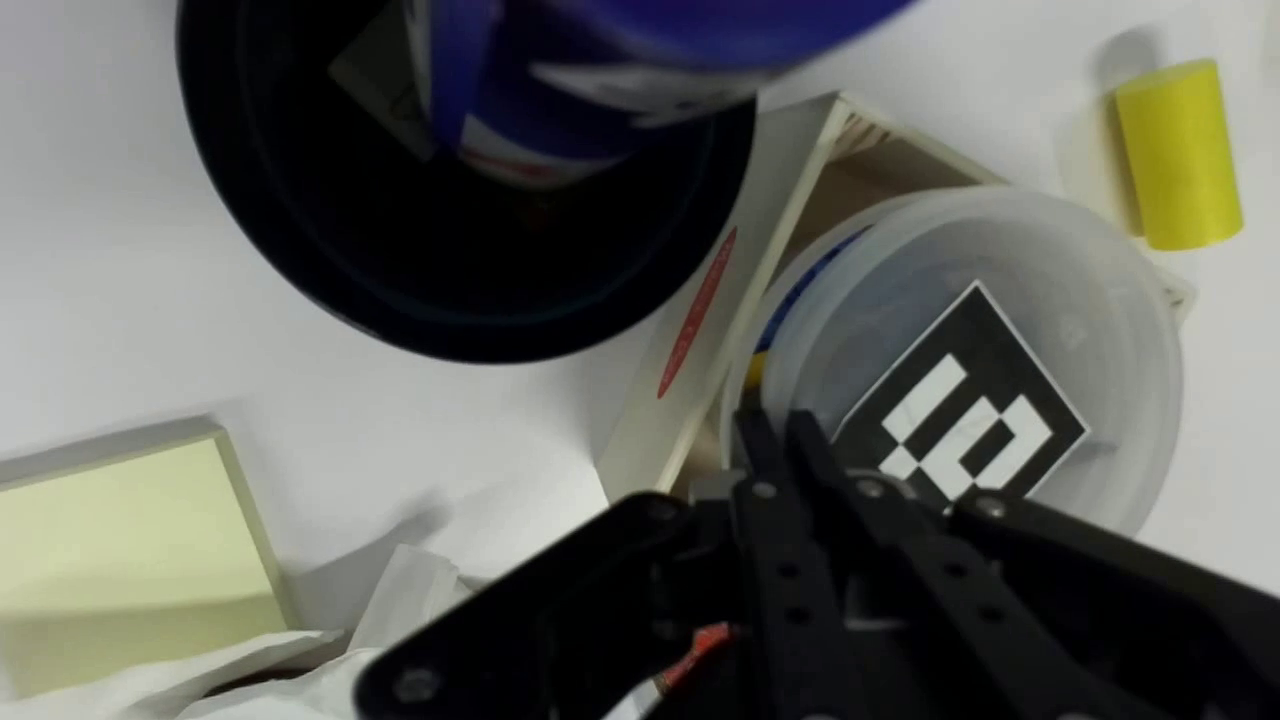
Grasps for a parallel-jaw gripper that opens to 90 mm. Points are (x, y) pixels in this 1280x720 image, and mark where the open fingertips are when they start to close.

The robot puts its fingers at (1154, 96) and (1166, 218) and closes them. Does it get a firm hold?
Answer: No

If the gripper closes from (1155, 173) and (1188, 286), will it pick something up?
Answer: No

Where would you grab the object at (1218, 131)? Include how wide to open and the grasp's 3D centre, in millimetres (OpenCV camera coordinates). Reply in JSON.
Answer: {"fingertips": [[1077, 211], [1233, 62]], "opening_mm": 77, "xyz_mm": [184, -83, 265]}

